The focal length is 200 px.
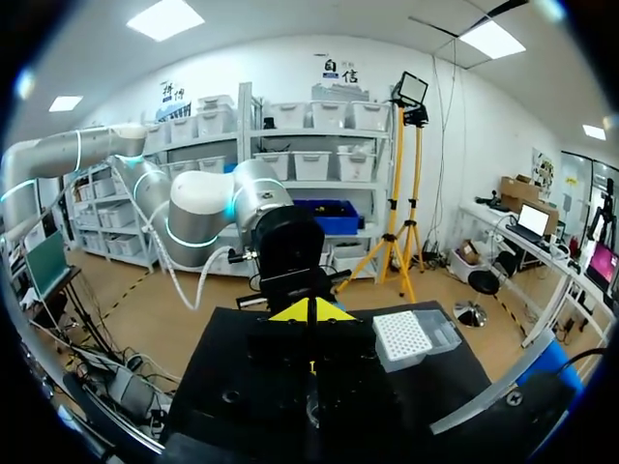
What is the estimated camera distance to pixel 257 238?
20.1 cm

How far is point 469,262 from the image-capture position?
65.17 inches

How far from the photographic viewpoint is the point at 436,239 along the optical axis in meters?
2.294

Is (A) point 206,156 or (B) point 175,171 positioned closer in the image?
(B) point 175,171

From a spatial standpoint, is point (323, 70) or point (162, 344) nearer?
point (162, 344)

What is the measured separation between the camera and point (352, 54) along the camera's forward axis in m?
1.580

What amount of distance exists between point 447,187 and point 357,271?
62.03 inches

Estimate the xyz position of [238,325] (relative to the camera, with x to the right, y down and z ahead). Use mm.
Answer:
(-200, 262, 472)

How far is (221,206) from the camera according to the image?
11.61 inches

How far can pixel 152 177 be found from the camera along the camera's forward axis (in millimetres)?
333

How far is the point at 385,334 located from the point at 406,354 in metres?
0.068

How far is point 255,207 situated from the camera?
0.882 ft

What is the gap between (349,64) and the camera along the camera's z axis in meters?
1.627

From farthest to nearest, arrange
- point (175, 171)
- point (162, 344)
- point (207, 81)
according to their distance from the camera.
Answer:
point (207, 81), point (175, 171), point (162, 344)

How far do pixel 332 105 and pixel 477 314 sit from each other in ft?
6.981

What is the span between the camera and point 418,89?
1.106 metres

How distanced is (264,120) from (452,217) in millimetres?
2446

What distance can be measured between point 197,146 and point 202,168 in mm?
548

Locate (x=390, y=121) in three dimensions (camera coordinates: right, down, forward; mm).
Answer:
(611, -844, 1394)

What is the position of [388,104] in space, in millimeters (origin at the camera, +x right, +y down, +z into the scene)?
(583, -954, 1314)

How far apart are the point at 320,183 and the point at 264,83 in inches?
51.00

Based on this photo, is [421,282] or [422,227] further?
[422,227]

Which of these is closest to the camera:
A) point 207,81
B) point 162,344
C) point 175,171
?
point 162,344
